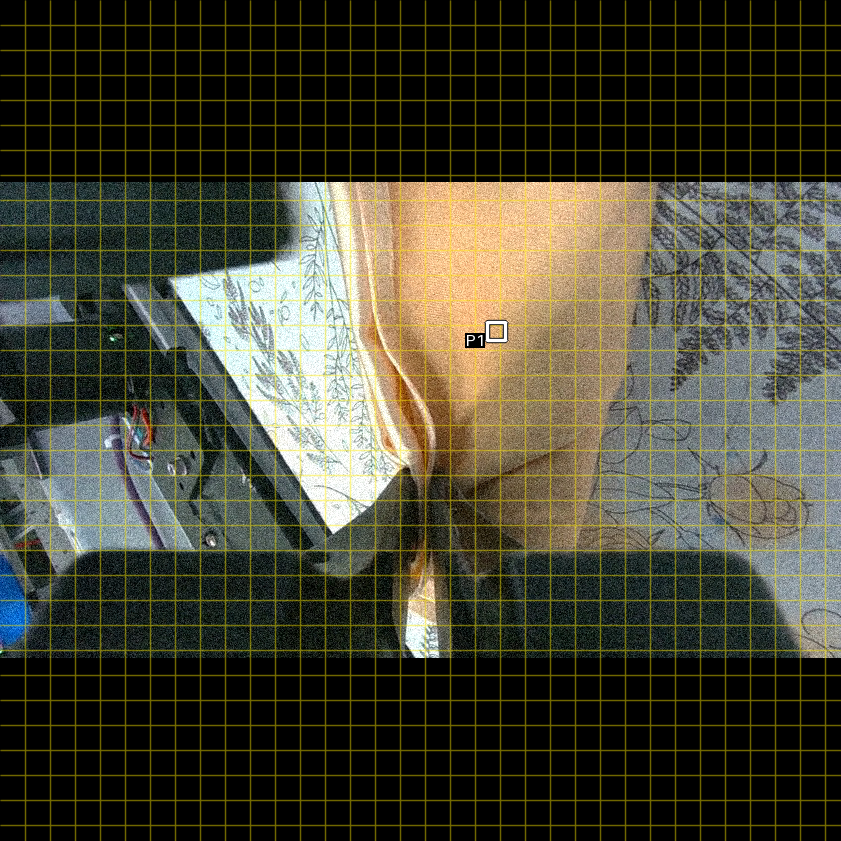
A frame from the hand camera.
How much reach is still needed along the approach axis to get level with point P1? 0.008 metres
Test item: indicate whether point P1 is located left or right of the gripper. right
